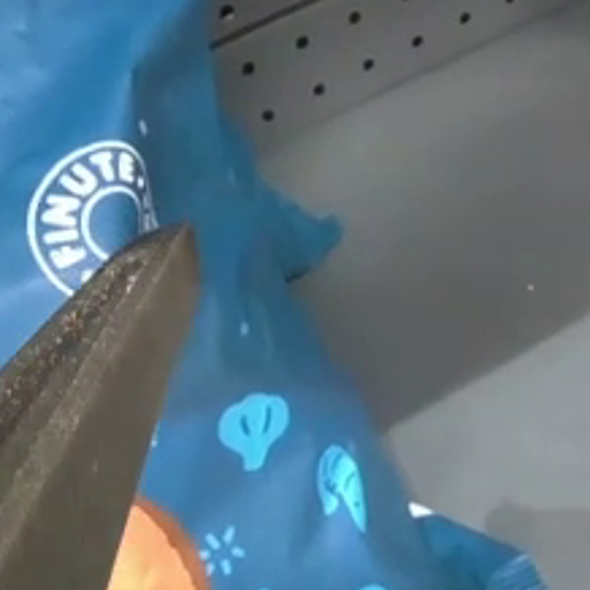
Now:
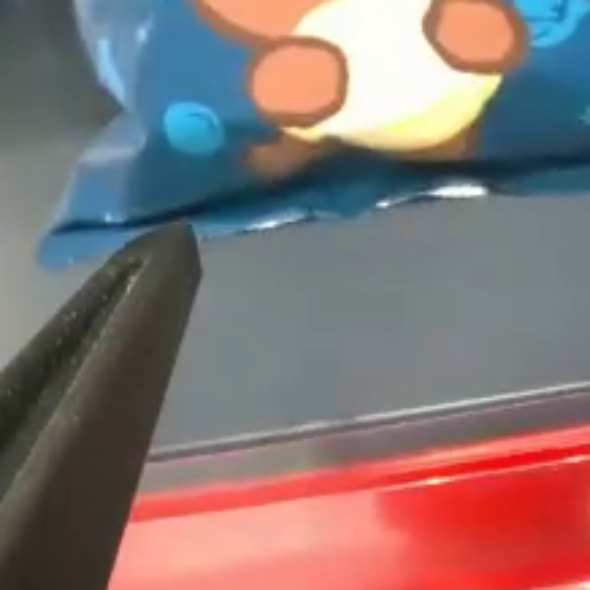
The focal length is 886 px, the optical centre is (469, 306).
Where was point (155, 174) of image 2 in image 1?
out of view
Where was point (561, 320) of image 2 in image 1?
out of view
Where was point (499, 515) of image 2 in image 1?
out of view
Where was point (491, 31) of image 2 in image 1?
out of view
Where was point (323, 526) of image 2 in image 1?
out of view
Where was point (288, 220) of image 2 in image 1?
out of view
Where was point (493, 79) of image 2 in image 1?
out of view
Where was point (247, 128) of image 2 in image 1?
out of view
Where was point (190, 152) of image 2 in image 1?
out of view
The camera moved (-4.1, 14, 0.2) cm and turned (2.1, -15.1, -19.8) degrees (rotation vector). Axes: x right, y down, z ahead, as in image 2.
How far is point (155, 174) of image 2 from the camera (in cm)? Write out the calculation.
In image 1: out of view, so can't triangulate
Depth ~ 22.8 cm
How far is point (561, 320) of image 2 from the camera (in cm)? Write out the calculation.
In image 1: out of view, so can't triangulate
Depth ~ 21.3 cm
